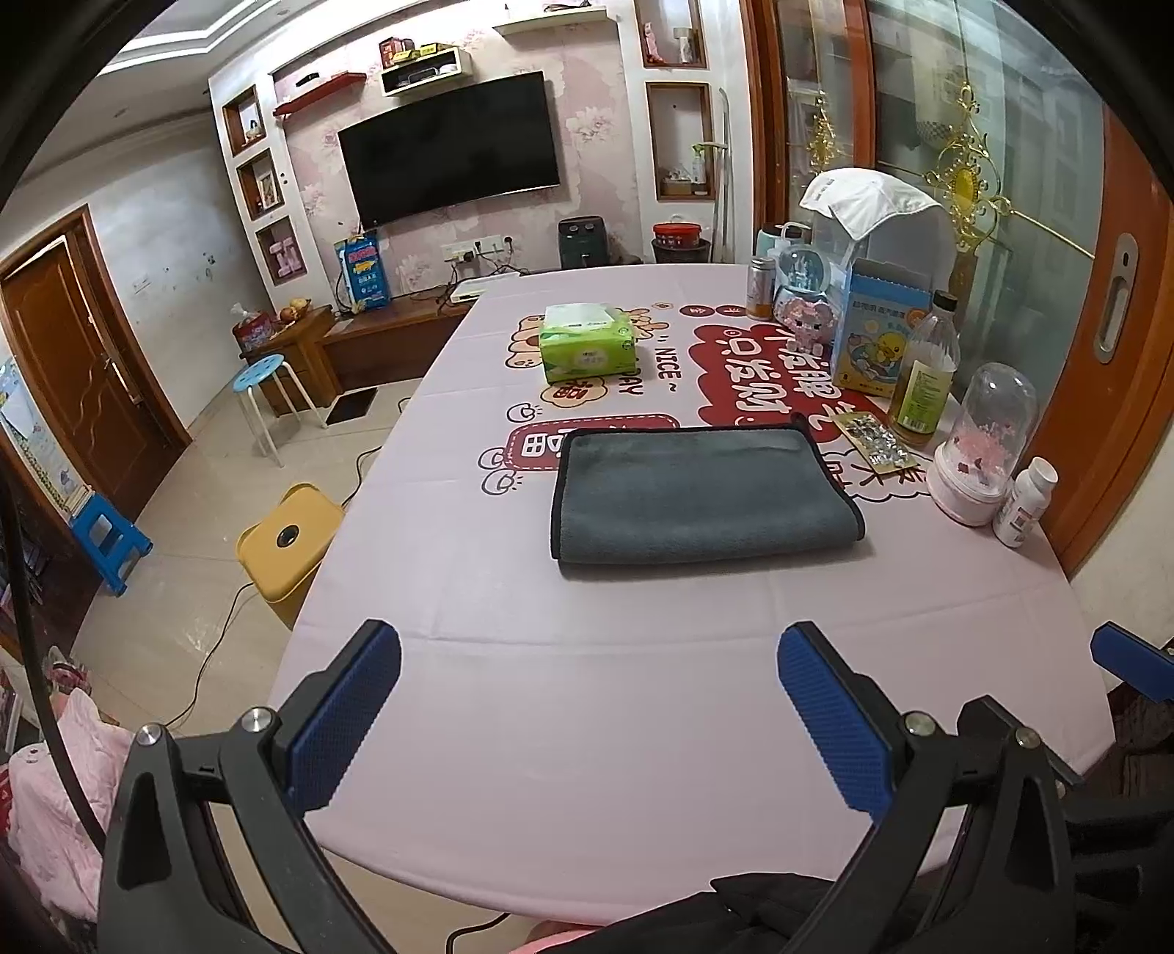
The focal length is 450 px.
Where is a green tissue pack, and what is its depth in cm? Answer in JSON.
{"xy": [585, 344], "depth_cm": 60.5}
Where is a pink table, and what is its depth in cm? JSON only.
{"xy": [588, 662], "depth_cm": 34.9}
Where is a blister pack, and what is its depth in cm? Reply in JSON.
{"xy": [878, 440], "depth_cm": 48.0}
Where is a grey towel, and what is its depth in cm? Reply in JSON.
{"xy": [705, 494], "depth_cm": 44.3}
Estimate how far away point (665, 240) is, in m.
1.709
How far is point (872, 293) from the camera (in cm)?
45.6
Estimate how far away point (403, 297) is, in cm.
227.9
